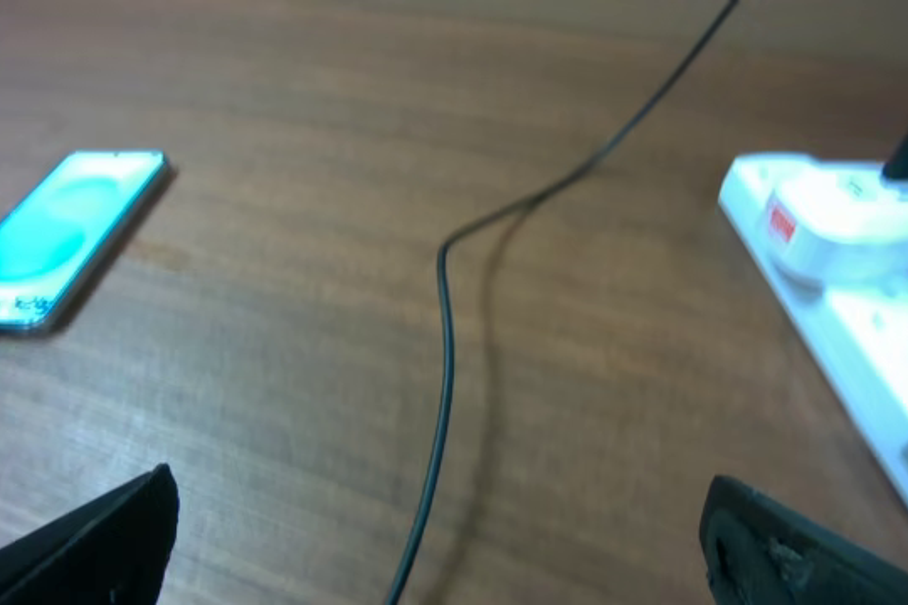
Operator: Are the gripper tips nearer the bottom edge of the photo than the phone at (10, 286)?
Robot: yes
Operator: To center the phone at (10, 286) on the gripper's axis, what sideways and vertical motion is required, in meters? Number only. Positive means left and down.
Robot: +0.211, +0.032
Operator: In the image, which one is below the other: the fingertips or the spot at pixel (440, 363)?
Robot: the fingertips
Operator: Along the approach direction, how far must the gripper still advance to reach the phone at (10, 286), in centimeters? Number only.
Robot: 17.0
